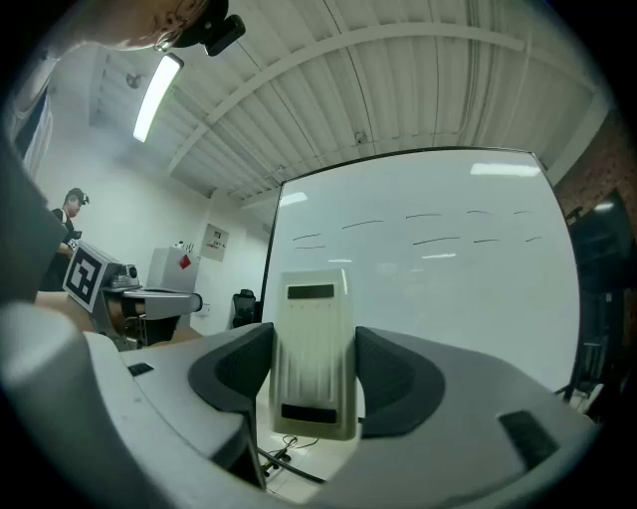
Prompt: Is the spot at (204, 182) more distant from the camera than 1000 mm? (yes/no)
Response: yes

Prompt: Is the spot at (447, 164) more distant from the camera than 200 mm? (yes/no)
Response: yes

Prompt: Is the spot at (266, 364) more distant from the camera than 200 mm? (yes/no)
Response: no

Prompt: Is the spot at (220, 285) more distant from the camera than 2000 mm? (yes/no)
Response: yes

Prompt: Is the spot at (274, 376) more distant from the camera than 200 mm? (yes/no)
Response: no

